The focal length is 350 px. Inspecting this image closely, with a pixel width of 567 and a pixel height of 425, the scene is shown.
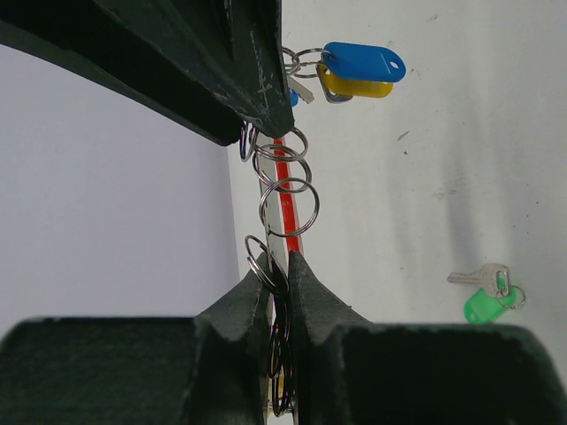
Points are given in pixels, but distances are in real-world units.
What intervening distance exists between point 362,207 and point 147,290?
47.6cm

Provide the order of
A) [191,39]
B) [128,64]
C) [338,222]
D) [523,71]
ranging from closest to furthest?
[191,39] < [128,64] < [523,71] < [338,222]

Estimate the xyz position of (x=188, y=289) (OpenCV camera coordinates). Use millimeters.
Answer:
(-193, 148, 700)

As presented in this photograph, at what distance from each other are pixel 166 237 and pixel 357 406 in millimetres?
701

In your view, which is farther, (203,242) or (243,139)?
(203,242)

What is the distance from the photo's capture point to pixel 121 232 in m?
0.65

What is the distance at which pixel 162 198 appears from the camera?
69.1 cm

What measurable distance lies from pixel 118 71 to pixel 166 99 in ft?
0.06

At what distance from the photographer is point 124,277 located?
0.65 meters

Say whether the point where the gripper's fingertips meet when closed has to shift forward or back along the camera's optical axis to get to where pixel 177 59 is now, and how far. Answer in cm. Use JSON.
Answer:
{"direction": "back", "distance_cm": 6.0}

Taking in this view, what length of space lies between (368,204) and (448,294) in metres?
0.12

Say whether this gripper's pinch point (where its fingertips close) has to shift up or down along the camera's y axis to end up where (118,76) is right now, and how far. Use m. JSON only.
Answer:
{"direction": "up", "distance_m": 0.059}

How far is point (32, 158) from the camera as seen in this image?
23.46 inches

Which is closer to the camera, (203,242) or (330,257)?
(330,257)

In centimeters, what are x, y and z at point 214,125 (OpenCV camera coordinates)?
(-2.6, -3.4, 13.1)

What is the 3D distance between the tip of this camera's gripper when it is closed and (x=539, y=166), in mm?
192

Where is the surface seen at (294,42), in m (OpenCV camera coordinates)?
(0.015, -0.238, 0.473)

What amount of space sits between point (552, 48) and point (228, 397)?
275 mm

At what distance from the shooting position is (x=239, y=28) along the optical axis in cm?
10.0

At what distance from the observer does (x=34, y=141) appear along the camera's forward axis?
1.967 ft

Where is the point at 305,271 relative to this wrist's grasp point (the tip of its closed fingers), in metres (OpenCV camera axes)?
(0.007, 0.001, -0.032)

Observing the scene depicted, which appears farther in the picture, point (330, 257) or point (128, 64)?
point (330, 257)

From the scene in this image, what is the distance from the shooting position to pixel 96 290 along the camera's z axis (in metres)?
0.63

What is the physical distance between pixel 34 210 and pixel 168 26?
0.66 meters

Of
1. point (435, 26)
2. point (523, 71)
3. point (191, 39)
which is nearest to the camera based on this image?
point (191, 39)

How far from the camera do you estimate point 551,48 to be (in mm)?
216

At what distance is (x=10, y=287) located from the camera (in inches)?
22.40
